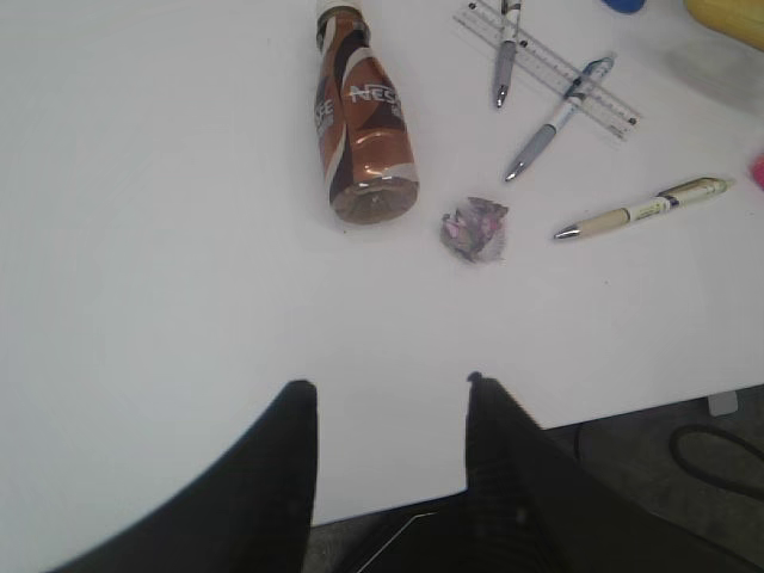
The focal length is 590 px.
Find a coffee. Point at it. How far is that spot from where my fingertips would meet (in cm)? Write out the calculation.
Where the fingertips would meet: pixel (394, 421), depth ≈ 12.0 cm
Coffee: pixel (361, 133), depth ≈ 34.9 cm
Ahead = object depth − fingertip depth = 34.9 − 12.0 = 22.9 cm
Right of the fingertips ≈ -1.5 cm
Down from the fingertips ≈ -11.1 cm
Straight-line distance = √(ahead² + right² + down²) = √(22.9² + (-1.5)² + (-11.1)²) = 25.5 cm
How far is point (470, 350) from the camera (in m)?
0.37
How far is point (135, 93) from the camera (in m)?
0.41
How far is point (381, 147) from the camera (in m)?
0.35
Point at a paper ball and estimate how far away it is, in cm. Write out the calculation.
Location: (476, 228)
Edge pixels: (440, 227), (505, 232)
Apparent size = √((505 − 440)² + (232 − 227)²) = 65 px
Physical size ≈ 4.2 cm
Distance from the camera = focal length × physical size / apparent size = 590 × 4.2 / 65 = 38.1 cm
